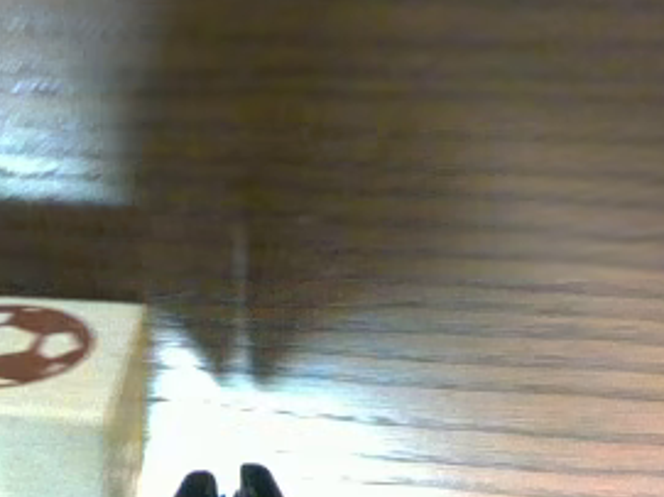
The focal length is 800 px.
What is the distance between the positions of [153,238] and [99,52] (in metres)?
0.025

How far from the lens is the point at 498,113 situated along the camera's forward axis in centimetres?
10.3

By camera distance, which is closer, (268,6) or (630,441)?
(268,6)

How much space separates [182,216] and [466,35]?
42mm

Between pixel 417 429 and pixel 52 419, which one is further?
pixel 417 429

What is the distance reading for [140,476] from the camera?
4.34 inches

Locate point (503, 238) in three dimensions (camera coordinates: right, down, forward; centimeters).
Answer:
(2.2, -0.1, 10.8)

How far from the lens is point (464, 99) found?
0.102 meters

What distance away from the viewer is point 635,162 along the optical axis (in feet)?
0.350

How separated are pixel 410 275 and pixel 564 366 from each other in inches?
1.01

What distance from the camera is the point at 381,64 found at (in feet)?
0.326

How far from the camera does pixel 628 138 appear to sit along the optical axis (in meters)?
0.106

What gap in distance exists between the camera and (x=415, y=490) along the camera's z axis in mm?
119

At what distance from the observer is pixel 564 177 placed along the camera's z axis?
0.106 meters

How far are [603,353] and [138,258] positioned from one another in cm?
6.5

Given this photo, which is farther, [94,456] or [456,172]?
[456,172]

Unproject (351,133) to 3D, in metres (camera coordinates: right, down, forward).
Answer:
(0.002, -0.014, 0.102)

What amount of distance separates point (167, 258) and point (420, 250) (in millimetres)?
33

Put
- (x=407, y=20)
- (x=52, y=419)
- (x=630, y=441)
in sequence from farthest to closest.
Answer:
(x=630, y=441)
(x=407, y=20)
(x=52, y=419)

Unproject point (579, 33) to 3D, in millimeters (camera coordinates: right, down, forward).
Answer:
(29, -26, 101)

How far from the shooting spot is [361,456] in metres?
0.117

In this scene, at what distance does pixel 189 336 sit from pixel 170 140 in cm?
2.7

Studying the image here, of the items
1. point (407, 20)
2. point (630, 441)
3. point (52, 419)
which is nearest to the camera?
point (52, 419)
